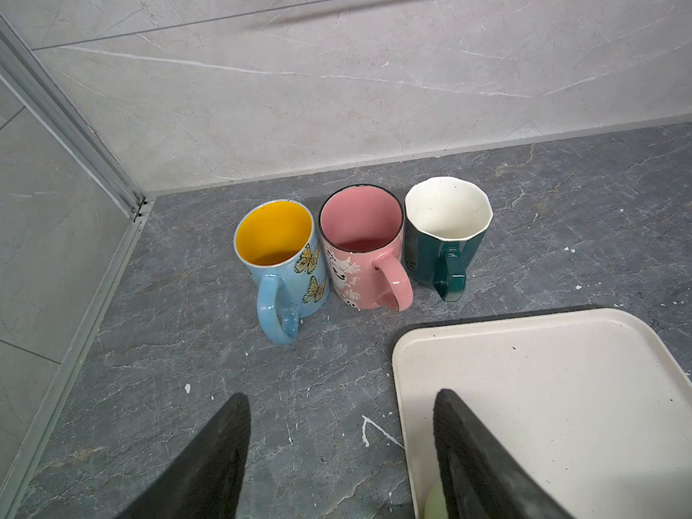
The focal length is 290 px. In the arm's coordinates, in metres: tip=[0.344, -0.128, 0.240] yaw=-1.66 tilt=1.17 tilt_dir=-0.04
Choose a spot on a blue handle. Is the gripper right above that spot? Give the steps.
Blue handle: at (268, 289)
Spot straight below the gripper: (369, 476)
Gap right in the image ≈ -0.081 m
Gap up in the image ≈ 0.127 m
Image right, in the arm's axes = (cos(yaw), sin(yaw)) = (cos(-1.66), sin(-1.66)) = (-0.089, -0.996)
Image up, in the arm's axes = (-sin(yaw), cos(yaw)) = (0.996, -0.089)
Move = gap right × image right + gap up × image up = -0.081 × (-0.089, -0.996) + 0.127 × (0.996, -0.089) = (0.134, 0.069) m
Goal = tip + move = (0.344, -0.128) + (0.134, 0.069) = (0.478, -0.059) m
Distance to move = √(0.134² + 0.069²) = 0.151 m
Lined up (within 0.02 m)? 0.151 ≥ 0.02, so no
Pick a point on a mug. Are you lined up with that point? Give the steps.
Mug: at (274, 240)
Spot straight below the gripper: (369, 476)
Gap right in the image ≈ -0.095 m
Gap up in the image ≈ 0.208 m
Image right, in the arm's axes = (cos(yaw), sin(yaw)) = (cos(-1.66), sin(-1.66)) = (-0.089, -0.996)
Image up, in the arm's axes = (-sin(yaw), cos(yaw)) = (0.996, -0.089)
Move = gap right × image right + gap up × image up = -0.095 × (-0.089, -0.996) + 0.208 × (0.996, -0.089) = (0.216, 0.076) m
Goal = tip + move = (0.344, -0.128) + (0.216, 0.076) = (0.560, -0.052) m
Distance to move = √(0.216² + 0.076²) = 0.229 m
Lined up (within 0.02 m)? 0.229 ≥ 0.02, so no
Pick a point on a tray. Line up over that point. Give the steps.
Tray: at (574, 384)
Spot straight below the gripper: (369, 476)
Gap right in the image ≈ 0.207 m
Gap up in the image ≈ 0.064 m
Image right, in the arm's axes = (cos(yaw), sin(yaw)) = (cos(-1.66), sin(-1.66)) = (-0.089, -0.996)
Image up, in the arm's axes = (-sin(yaw), cos(yaw)) = (0.996, -0.089)
Move = gap right × image right + gap up × image up = 0.207 × (-0.089, -0.996) + 0.064 × (0.996, -0.089) = (0.045, -0.212) m
Goal = tip + move = (0.344, -0.128) + (0.045, -0.212) = (0.389, -0.340) m
Distance to move = √(0.045² + (-0.212)²) = 0.217 m
Lined up before the move (within 0.02 m)? 0.217 ≥ 0.02, so no
